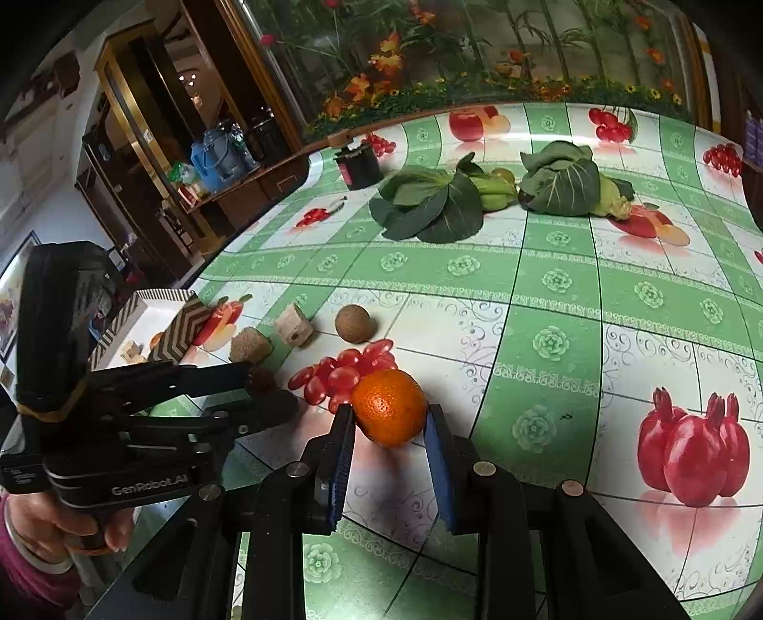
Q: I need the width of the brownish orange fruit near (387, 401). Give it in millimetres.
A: 29
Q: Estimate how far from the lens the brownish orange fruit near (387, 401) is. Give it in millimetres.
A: 109
